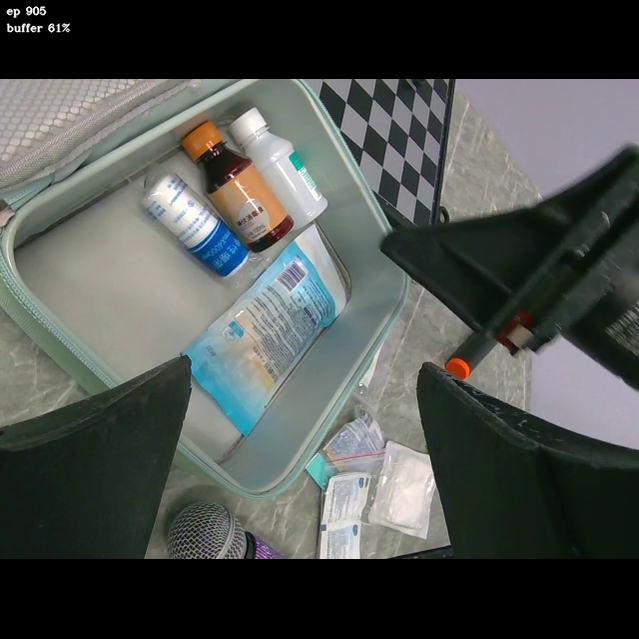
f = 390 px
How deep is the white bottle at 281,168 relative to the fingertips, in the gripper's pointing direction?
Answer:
21.9 centimeters
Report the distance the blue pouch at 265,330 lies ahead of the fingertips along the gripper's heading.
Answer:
12.6 centimeters
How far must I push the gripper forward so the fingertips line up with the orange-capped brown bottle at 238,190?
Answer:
18.1 centimeters
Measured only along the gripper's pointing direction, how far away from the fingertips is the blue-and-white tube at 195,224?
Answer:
14.9 centimeters
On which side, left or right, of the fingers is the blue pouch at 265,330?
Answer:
Left
